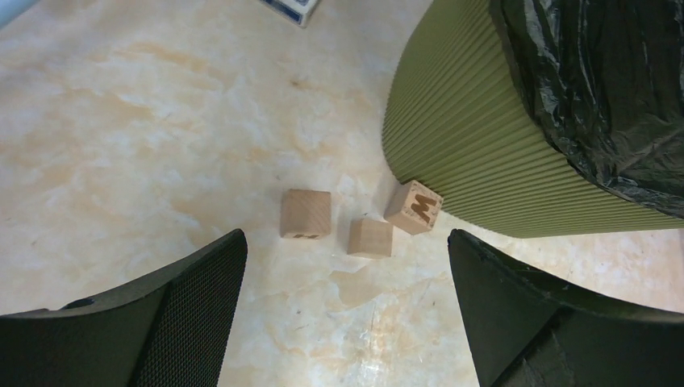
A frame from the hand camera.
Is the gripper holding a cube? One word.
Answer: No
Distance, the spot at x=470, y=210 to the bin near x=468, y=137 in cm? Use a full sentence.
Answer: Measured in 3D, the distance from the spot at x=470, y=210 to the bin near x=468, y=137 is 9.3 cm.
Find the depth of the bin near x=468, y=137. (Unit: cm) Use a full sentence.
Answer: The depth of the bin near x=468, y=137 is 20.3 cm.
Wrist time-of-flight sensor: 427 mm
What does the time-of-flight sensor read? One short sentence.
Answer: The time-of-flight sensor reads 427 mm.
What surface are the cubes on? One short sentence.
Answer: They are on a glossy, cream-coloured surface with a marbled look.
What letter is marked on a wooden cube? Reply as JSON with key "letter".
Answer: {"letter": "M"}
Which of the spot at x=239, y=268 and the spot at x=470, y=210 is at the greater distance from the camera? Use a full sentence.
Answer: Of the pair the spot at x=239, y=268 and the spot at x=470, y=210, the one farther out is the spot at x=470, y=210.
